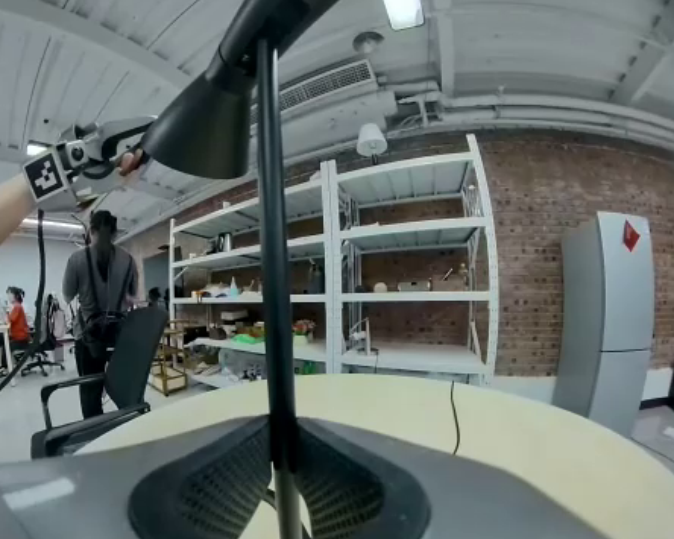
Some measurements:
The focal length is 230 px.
[request] As seen in the photo, which lies farther from the camera: the spot at pixel (207, 381) or the spot at pixel (149, 219)?
A: the spot at pixel (149, 219)
B: the spot at pixel (207, 381)
[reply] A
[request] how far between the spot at pixel (471, 283) and the spot at pixel (149, 219)
A: 12 feet
B: 17 feet
[reply] B
[request] Depth reading at the spot at pixel (471, 283)? No need to be exact.
[reply] 6 feet
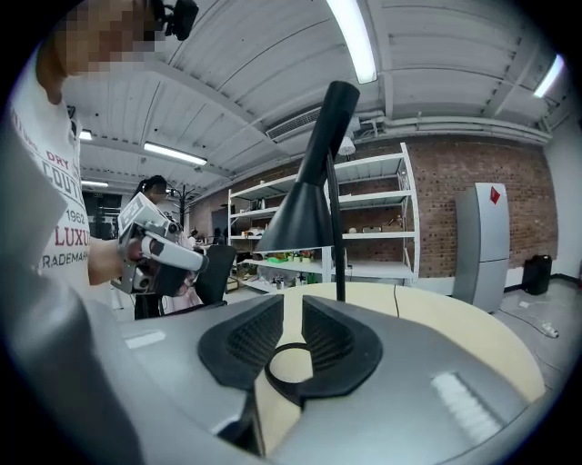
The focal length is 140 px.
[request] As seen in the photo, which lies farther from the camera: the spot at pixel (347, 175) or the spot at pixel (261, 189)?
A: the spot at pixel (347, 175)
B: the spot at pixel (261, 189)
[reply] B
[request] how far between the spot at pixel (212, 138) and the spot at pixel (320, 206)
A: 10 feet
B: 1 foot
C: 2 feet
D: 5 feet
[reply] A
[request] Depth reading at the spot at pixel (264, 155)?
A: 4 feet
B: 1 foot
C: 9 feet
D: 2 feet
[reply] C
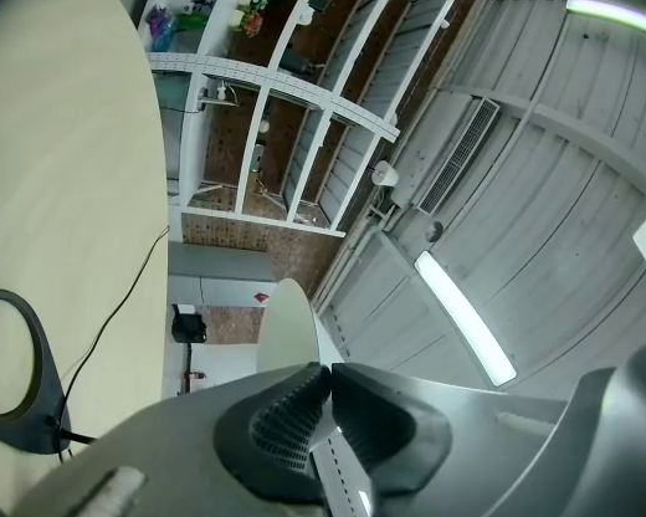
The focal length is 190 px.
[request] As seen in the photo, which lies farther from the camera: the spot at pixel (234, 262) or the spot at pixel (198, 378)?
A: the spot at pixel (234, 262)
B: the spot at pixel (198, 378)
[reply] B
[request] how far between the spot at pixel (198, 378) and the spot at pixel (201, 169)
A: 4 feet
B: 23 feet
C: 7 feet
D: 13 feet
[reply] D
[request] Depth reading at the spot at pixel (343, 224)?
A: 8 feet
B: 6 feet
C: 3 feet
D: 4 feet
[reply] A
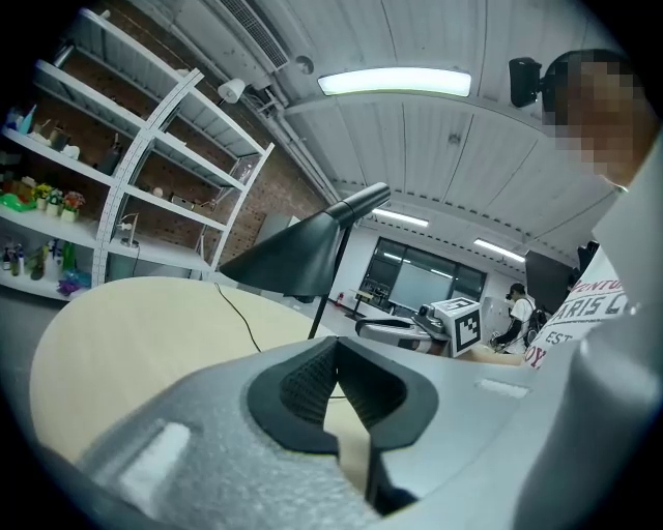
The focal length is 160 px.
[request] As seen in the photo, which lies farther from the camera: the spot at pixel (303, 318) or the spot at pixel (284, 204)?
A: the spot at pixel (284, 204)
B: the spot at pixel (303, 318)
[reply] A
[request] how far between the spot at pixel (368, 229) and the spot at pixel (284, 204)
A: 4 feet
B: 10 feet
[reply] B
[request] Depth reading at the spot at pixel (416, 260)?
A: 28 feet
B: 14 feet
C: 7 feet
[reply] B
